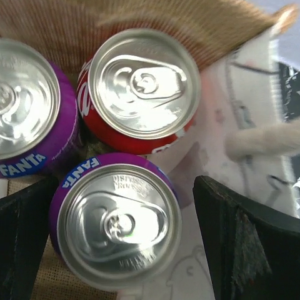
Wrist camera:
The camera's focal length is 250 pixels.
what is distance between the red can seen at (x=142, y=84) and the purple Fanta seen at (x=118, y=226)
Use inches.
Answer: 2.6 in.
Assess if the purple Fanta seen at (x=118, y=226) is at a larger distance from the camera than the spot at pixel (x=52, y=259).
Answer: No.
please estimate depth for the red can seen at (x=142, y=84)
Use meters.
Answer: 0.118 m.
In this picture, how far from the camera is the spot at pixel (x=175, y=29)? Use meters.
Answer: 0.121 m.
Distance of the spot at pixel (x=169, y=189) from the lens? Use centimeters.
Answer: 10.9 cm.
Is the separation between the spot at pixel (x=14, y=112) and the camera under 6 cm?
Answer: No.
